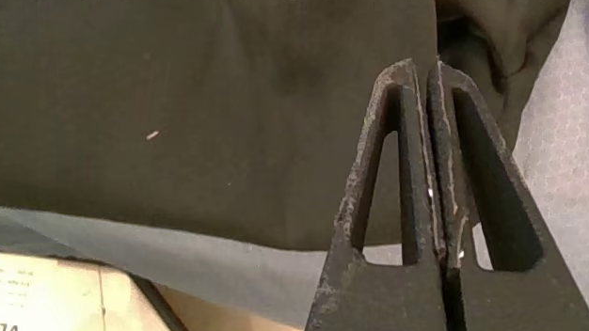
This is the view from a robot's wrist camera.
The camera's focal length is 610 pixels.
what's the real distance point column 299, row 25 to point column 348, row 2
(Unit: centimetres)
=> 2.3 cm
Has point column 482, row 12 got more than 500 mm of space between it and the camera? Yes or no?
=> no
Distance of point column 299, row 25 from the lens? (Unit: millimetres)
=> 249 mm
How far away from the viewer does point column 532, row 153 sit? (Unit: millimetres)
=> 259 mm
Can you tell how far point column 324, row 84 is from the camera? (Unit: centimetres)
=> 24.7 cm
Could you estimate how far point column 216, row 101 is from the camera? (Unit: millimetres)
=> 273 mm
